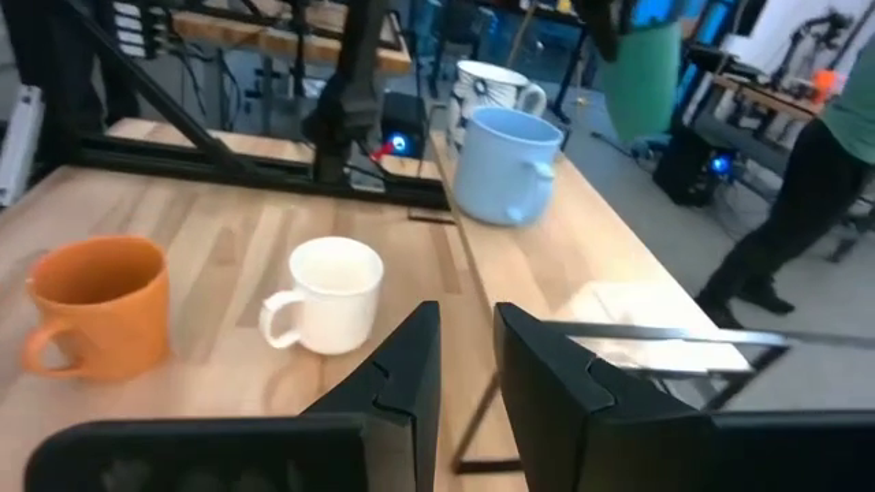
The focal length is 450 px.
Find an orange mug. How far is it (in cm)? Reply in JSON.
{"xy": [99, 282], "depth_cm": 36.9}
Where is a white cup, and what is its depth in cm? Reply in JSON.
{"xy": [335, 265], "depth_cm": 45.6}
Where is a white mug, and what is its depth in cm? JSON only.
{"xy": [490, 86], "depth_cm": 45.6}
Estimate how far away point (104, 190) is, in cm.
58.1
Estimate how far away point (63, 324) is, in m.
0.31
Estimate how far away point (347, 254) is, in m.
0.45
